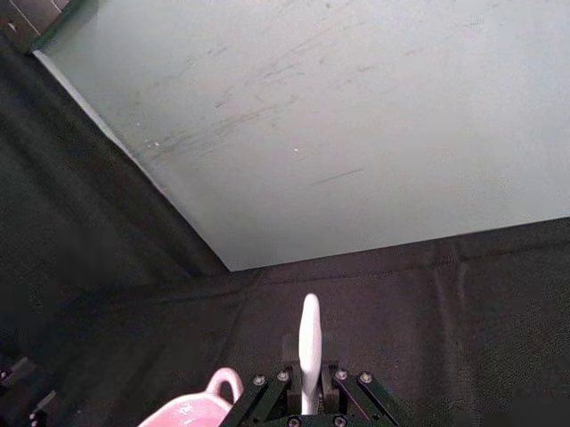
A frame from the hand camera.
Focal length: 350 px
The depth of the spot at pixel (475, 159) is 634 millimeters.
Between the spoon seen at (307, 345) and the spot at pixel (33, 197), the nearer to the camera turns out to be the spoon seen at (307, 345).
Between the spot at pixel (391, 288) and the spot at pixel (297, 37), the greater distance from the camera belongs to the spot at pixel (297, 37).
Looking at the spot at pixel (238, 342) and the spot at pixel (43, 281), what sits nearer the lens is the spot at pixel (238, 342).
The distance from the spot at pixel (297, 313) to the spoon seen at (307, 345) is 288 millimeters.
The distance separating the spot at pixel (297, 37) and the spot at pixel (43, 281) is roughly 769 millimeters.
